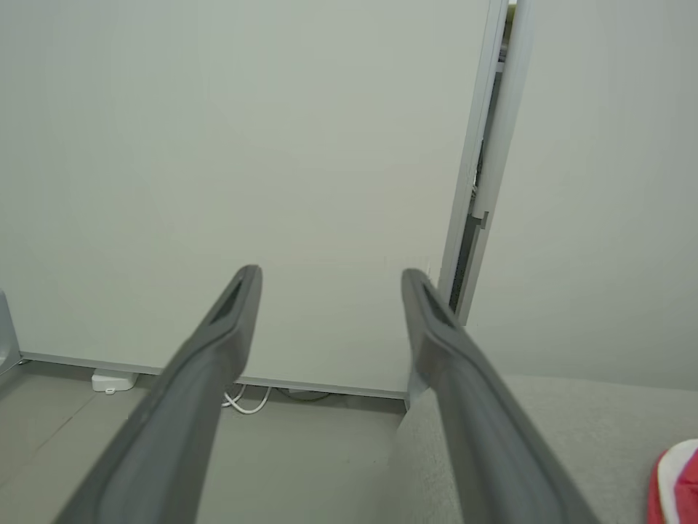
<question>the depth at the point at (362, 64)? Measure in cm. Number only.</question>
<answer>58.9</answer>
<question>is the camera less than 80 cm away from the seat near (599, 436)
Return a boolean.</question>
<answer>True</answer>
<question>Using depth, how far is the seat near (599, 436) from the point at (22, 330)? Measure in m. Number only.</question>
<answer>1.105</answer>
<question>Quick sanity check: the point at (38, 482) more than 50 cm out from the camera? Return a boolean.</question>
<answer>True</answer>
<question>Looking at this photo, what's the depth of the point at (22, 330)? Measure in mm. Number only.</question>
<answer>779</answer>
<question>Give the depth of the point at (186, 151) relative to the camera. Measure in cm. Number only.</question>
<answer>63.9</answer>
